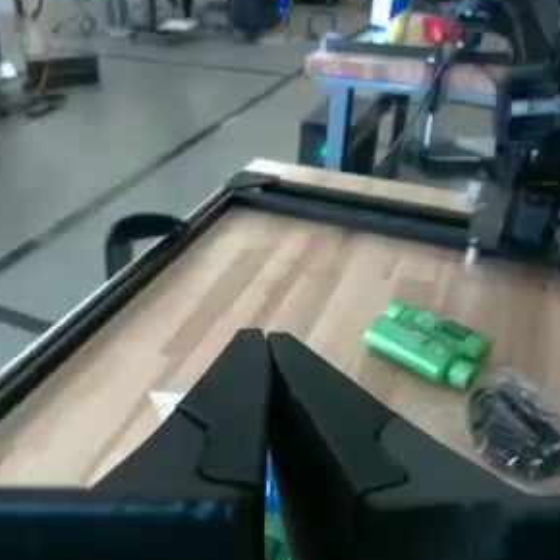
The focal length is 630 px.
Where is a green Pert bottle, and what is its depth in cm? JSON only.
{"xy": [470, 344], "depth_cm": 55.0}
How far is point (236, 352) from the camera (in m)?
0.094
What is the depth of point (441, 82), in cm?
170.1
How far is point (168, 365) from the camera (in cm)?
56.5
